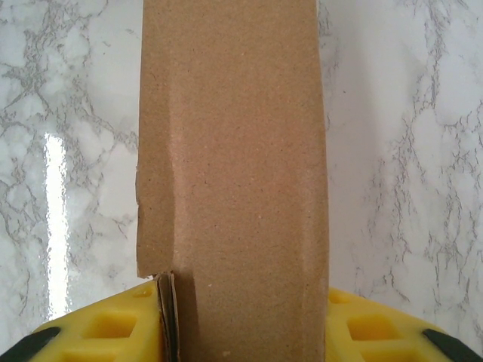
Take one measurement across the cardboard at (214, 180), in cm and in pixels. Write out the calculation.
Actual size ≈ 4.8 cm
Endpoints: (137, 181), (325, 179)
Size in the image = sqrt((325 - 137)^2 + (181 - 179)^2) = 188 px
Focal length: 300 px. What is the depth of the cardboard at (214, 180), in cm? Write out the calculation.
Distance = focal length * actual size / size in the image = 300 * 4.8 / 188 = 7.7 cm
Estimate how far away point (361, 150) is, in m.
0.264
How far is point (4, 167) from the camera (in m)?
0.223
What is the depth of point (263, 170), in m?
0.076
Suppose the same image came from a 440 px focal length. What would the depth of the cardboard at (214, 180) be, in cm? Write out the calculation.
Distance = focal length * actual size / size in the image = 440 * 4.8 / 188 = 11.2 cm
